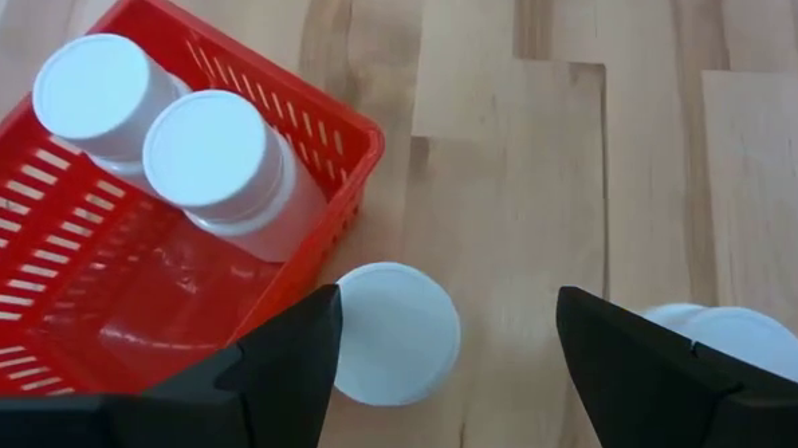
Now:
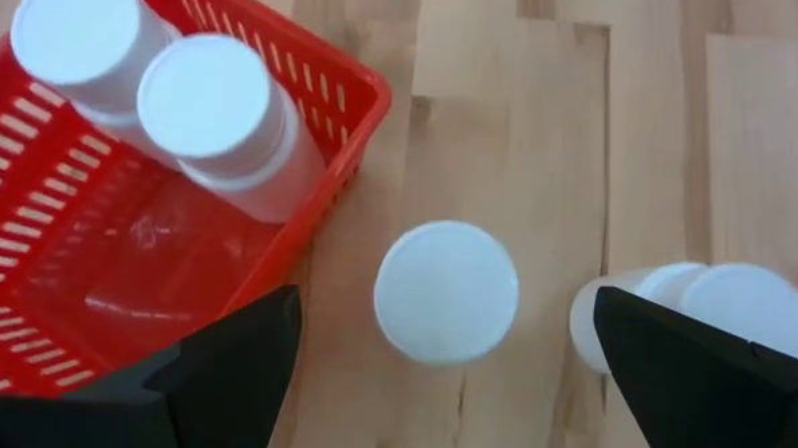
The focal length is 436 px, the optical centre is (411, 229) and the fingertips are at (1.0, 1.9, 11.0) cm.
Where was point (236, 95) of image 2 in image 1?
[234, 146]
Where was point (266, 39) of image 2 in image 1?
[267, 90]
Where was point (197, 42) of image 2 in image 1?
[202, 96]
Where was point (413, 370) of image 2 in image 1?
[411, 412]
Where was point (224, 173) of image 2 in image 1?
[226, 219]
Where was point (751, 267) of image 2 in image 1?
[747, 310]
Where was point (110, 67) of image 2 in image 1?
[120, 122]
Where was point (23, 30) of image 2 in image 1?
[43, 90]
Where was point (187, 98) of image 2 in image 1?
[189, 150]
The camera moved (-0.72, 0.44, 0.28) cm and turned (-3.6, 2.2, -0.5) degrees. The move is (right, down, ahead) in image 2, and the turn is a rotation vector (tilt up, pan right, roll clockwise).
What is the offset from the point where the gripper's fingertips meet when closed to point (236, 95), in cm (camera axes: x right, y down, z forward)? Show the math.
Same point in image 1: (234, 146)
Lens distortion: small
Corrected for the turn = (234, 146) rotated by (3.6, -2.2, 0.5) degrees = (212, 114)
Parallax in x = 212 - 236 = -24 px
Pixels from centre = 212 - 411 = -199 px
Depth = (focal length * move right - pixels from centre * move ahead) / parallax = (436 * (-0.72) - (-199) * 0.28) / (-24) = (-313.92 - (-55.72)) / (-24) = -258.2 / (-24) = 10.8 cm
Right of the camera = (x - centre x) * depth / focal length = (236 - 411) * 10.8 / 436 = -4.3 cm
Down from the camera = (y - centre y) * depth / focal length = (95 - 229) * 10.8 / 436 = -3.3 cm
Offset = (right, down, depth) - fingertips = (-4.3, -3.3, 10.8) - (1.0, 1.9, 11.0) = (-5.3, -5.2, -0.2) cm
Is that point where the fingertips would close? no
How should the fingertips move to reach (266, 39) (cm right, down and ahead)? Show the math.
Same point in image 1: (267, 90)
Lens distortion: small
Corrected for the turn = (267, 90) rotated by (3.6, -2.2, 0.5) degrees = (246, 56)
Parallax in x = 246 - 266 = -20 px
Pixels from centre = 246 - 411 = -165 px
Depth = (focal length * move right - pixels from centre * move ahead) / parallax = (436 * (-0.72) - (-165) * 0.28) / (-20) = (-313.92 - (-46.2)) / (-20) = -267.72 / (-20) = 13.4 cm
Right of the camera = (x - centre x) * depth / focal length = (266 - 411) * 13.4 / 436 = -4.5 cm
Down from the camera = (y - centre y) * depth / focal length = (39 - 229) * 13.4 / 436 = -5.8 cm
Offset = (right, down, depth) - fingertips = (-4.5, -5.8, 13.4) - (1.0, 1.9, 11.0) = (-5.5, -7.7, 2.4) cm
Is that point where the fingertips would close? no
